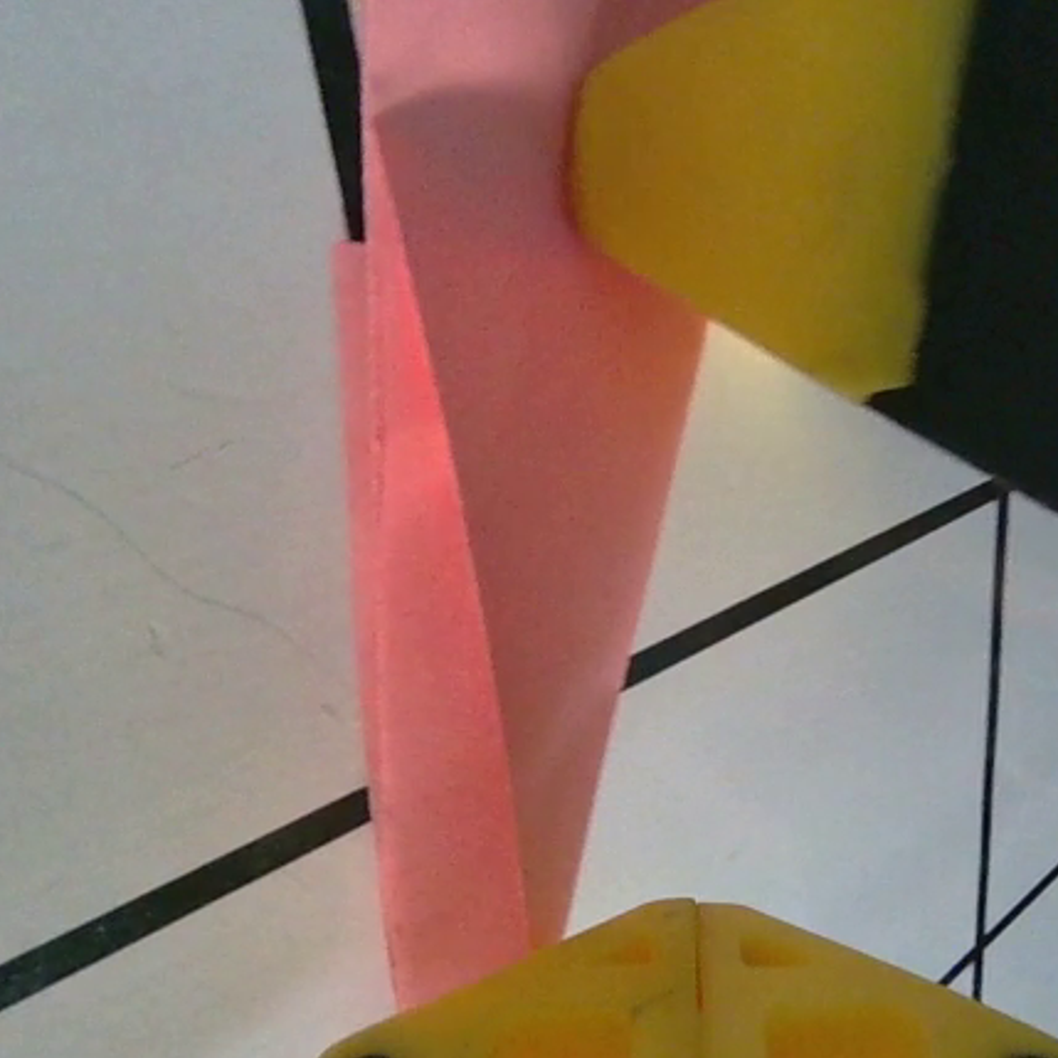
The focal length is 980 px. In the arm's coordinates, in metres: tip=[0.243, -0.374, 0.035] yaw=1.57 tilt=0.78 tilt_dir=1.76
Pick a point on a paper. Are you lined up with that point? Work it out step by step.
Paper: pixel (504, 541)
Where the gripper would land if it went straight down: (542, 852)
Gap right in the picture ~ -0.004 m
Gap up in the picture ~ 0.038 m
Picture right, in the arm's axes = (cos(yaw), sin(yaw)) = (cos(1.57), sin(1.57)) = (0.001, 1.000)
Picture up, in the arm's axes = (-sin(yaw), cos(yaw)) = (-1.000, 0.001)
Move = gap right * picture right + gap up * picture up = -0.004 * (0.001, 1.000) + 0.038 * (-1.000, 0.001) = (-0.038, -0.004) m
Goal = tip + move = (0.243, -0.374) + (-0.038, -0.004) = (0.205, -0.378) m
Length of the move = sqrt((-0.038)**2 + (-0.004)**2) = 0.038 m
Lined up (within 0.02 m)? 0.038 >= 0.02, so no
